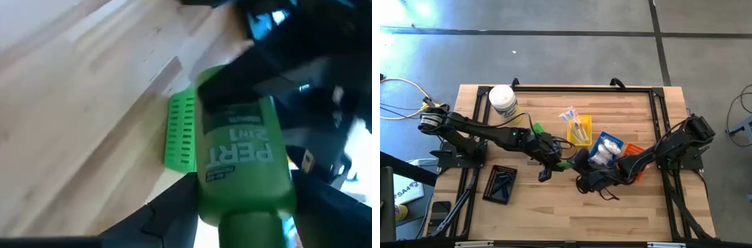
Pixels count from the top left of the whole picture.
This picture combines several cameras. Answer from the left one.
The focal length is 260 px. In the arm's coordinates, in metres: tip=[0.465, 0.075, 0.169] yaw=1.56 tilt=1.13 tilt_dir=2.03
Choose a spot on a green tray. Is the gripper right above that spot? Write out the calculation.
Green tray: pixel (180, 131)
Going straight down, the gripper lands at: (34, 167)
Offset right in the picture ≈ 0.127 m
Offset up in the picture ≈ 0.035 m
Picture right, in the arm's axes = (cos(yaw), sin(yaw)) = (cos(1.56), sin(1.56)) = (0.011, 1.000)
Picture up, in the arm's axes = (-sin(yaw), cos(yaw)) = (-1.000, 0.011)
Move = offset right × picture right + offset up × picture up = 0.127 × (0.011, 1.000) + 0.035 × (-1.000, 0.011) = (-0.034, 0.127) m
Goal = tip + move = (0.465, 0.075) + (-0.034, 0.127) = (0.431, 0.202) m
Distance to move = √((-0.034)² + 0.127²) = 0.131 m
Lined up (within 0.02 m)? 0.131 ≥ 0.02, so no
